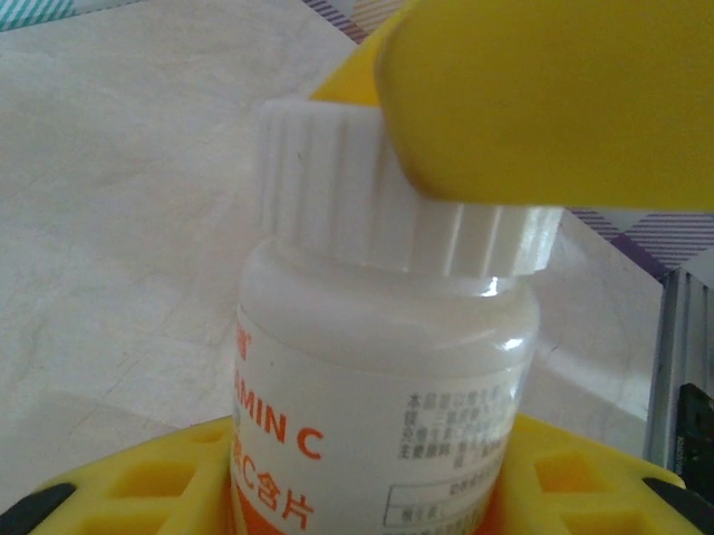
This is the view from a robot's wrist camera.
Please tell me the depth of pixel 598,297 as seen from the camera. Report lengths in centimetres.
51.6 centimetres, roughly.
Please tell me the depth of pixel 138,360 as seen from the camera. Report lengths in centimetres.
28.9 centimetres, roughly.
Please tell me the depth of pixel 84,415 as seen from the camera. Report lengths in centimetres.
26.2 centimetres, roughly.
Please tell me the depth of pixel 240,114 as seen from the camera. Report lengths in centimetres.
45.1 centimetres, roughly.
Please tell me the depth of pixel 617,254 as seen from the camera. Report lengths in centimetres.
58.0 centimetres, roughly.
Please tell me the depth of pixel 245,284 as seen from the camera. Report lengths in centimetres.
6.6 centimetres, roughly.
